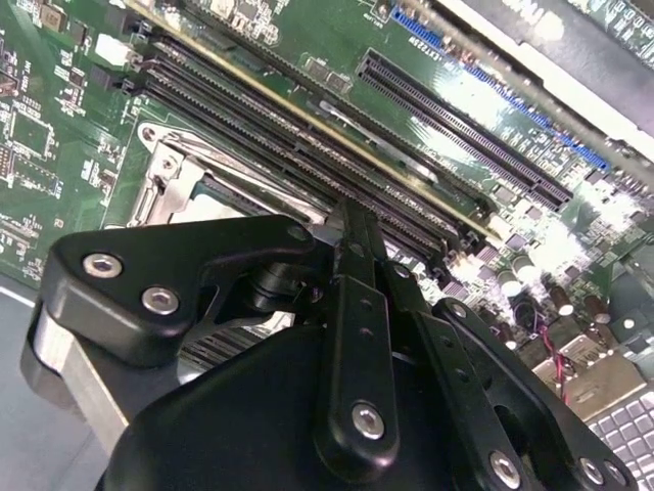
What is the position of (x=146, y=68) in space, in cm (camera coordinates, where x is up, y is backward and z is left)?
(6.2, -14.3, 6.4)

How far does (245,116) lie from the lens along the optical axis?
0.502ft

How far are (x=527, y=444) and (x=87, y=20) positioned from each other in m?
0.191

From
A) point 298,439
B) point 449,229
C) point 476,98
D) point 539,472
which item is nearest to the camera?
point 298,439

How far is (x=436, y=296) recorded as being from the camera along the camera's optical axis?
0.187 meters

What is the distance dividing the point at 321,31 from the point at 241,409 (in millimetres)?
124

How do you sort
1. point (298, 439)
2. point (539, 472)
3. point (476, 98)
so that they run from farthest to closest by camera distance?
point (476, 98), point (539, 472), point (298, 439)

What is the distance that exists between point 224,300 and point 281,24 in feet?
0.320

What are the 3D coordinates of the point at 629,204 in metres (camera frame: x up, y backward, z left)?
(0.015, -0.155, -0.118)

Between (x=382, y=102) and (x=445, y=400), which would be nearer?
(x=445, y=400)

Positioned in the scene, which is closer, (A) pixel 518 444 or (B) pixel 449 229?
(A) pixel 518 444

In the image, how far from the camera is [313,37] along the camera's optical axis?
0.138m

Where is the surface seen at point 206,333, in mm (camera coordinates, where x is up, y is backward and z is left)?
(-22, -97, 29)

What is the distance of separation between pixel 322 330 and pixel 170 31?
117 millimetres

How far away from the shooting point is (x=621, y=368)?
16.3 centimetres

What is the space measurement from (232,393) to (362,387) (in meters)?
0.022

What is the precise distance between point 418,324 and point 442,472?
0.034 m

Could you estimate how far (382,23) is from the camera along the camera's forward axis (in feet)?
0.438

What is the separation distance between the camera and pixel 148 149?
6.62 inches

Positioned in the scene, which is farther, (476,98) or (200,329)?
(476,98)

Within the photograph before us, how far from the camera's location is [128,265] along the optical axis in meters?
0.074

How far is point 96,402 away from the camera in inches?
2.59

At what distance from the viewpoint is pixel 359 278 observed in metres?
0.106
